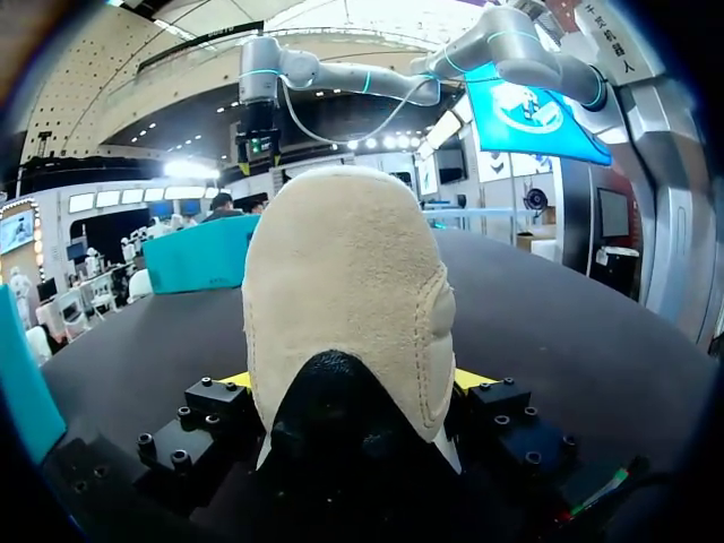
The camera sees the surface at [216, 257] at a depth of 16.4 in.
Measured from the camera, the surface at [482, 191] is 172.4 in away.
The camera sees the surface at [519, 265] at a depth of 14.8 in.
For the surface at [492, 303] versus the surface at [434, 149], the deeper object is the surface at [434, 149].
